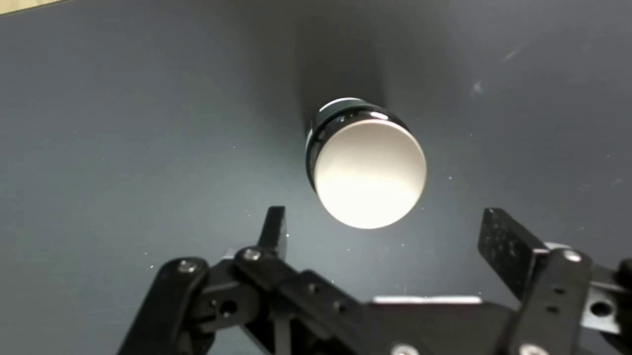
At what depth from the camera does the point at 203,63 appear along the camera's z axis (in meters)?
0.27

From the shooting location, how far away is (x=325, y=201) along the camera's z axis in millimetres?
180

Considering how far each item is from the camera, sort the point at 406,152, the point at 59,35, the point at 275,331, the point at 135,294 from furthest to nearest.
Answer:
1. the point at 135,294
2. the point at 59,35
3. the point at 406,152
4. the point at 275,331

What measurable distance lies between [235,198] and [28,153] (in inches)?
6.52

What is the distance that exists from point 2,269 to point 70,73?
0.610 feet

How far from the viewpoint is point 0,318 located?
0.33m

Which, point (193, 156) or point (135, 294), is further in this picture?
point (135, 294)

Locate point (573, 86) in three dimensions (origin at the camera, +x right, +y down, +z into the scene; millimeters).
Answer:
(203, -74, 288)

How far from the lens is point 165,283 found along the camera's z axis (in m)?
0.10

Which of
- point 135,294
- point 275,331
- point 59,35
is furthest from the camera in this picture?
point 135,294

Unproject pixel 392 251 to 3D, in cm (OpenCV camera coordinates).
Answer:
(6.6, 6.4, 32.1)

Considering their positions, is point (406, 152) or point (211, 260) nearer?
point (406, 152)

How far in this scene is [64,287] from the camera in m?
0.32

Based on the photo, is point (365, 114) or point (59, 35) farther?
point (59, 35)

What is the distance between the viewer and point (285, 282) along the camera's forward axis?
9.4 cm

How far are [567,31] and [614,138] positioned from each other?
10.0 centimetres

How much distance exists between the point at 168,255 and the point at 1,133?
15.9cm

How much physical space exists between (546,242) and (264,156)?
0.851 feet

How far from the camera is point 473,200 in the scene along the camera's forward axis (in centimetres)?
31.0

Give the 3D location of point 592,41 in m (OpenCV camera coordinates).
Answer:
(0.211, -0.107, 0.279)

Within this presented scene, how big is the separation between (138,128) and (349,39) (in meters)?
0.18

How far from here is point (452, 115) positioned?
11.43 inches

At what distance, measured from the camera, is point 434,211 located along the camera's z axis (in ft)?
1.02
